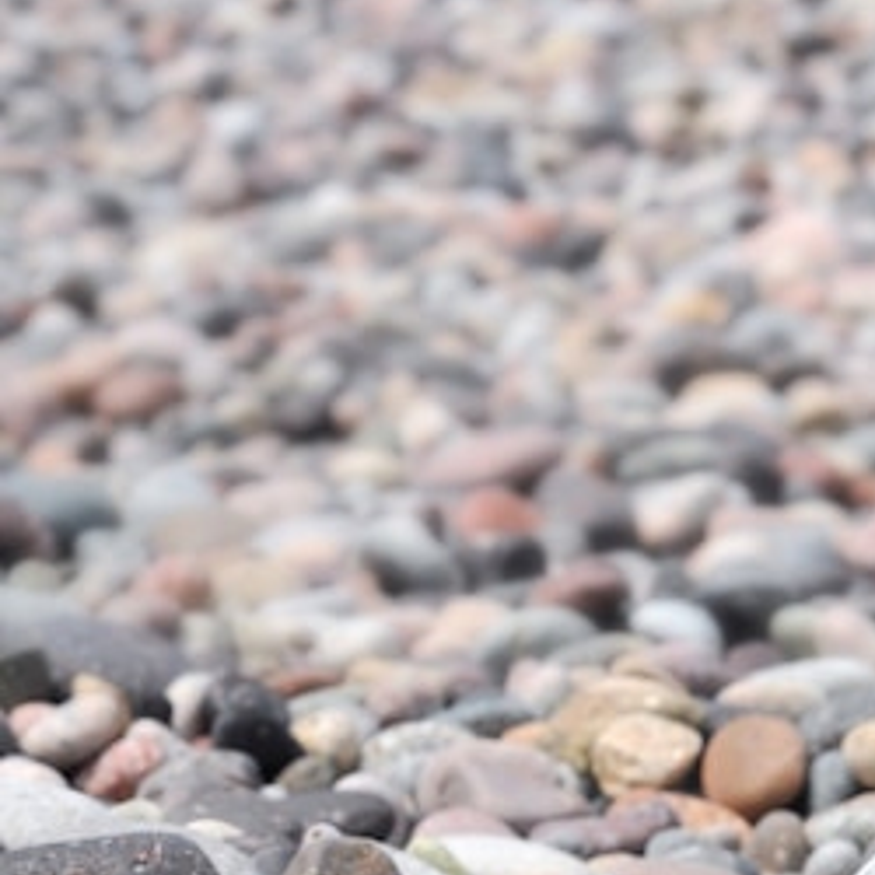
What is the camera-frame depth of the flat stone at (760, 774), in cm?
145.2
